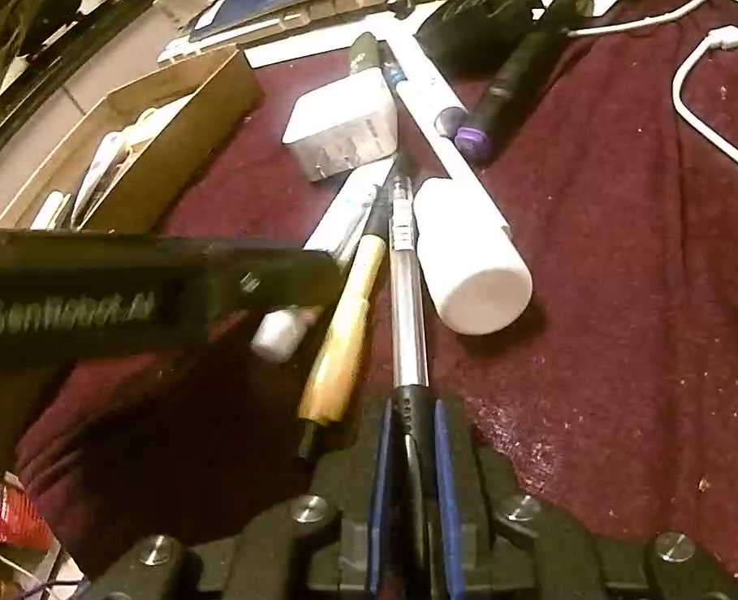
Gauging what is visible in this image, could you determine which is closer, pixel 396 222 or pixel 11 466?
pixel 396 222

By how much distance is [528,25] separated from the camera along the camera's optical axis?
0.195 metres

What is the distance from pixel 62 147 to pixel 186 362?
32.3cm

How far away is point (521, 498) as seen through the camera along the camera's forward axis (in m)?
0.079

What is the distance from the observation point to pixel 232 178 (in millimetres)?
254

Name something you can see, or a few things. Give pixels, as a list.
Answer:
- clear ballpoint pen (407, 285)

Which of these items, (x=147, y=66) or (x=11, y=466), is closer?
(x=11, y=466)

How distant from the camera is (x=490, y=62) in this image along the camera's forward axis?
20.8 centimetres

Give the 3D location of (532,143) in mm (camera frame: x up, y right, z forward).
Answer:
(59, 61, 174)

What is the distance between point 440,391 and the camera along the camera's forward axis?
134 mm

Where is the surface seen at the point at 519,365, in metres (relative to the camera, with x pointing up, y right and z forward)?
(-0.018, 0.040, 0.127)

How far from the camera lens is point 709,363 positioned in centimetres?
10.2

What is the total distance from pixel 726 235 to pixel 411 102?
140 mm

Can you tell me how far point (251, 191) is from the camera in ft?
0.780

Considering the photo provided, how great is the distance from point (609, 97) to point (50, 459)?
28.6cm

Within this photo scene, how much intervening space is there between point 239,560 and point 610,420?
0.290 feet

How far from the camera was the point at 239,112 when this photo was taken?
30.1 centimetres

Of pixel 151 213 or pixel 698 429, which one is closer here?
pixel 698 429
